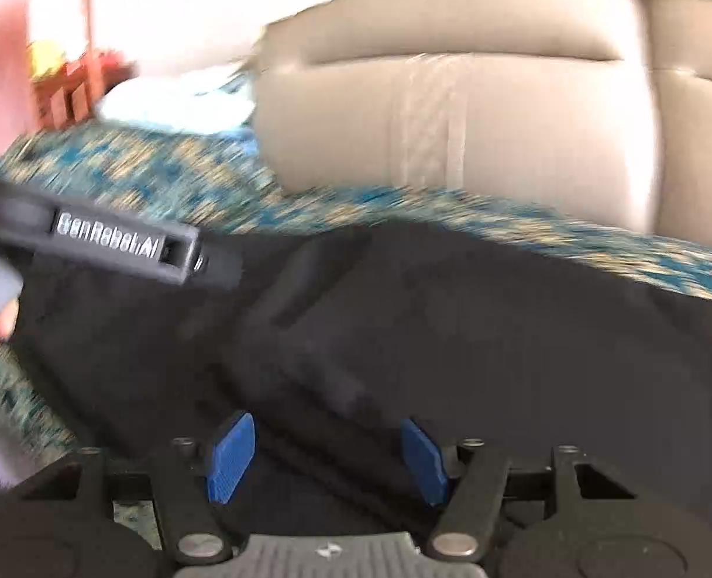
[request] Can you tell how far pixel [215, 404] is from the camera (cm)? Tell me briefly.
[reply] Maybe 22.3 cm.
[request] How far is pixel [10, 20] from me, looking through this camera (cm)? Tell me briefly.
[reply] 51.8 cm, roughly.
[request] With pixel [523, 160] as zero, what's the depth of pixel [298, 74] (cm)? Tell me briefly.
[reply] Approximately 16.4 cm.
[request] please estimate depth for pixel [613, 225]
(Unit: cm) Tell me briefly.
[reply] About 50.7 cm from the camera.
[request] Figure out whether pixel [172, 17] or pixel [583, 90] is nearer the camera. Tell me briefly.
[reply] Should be pixel [583, 90].
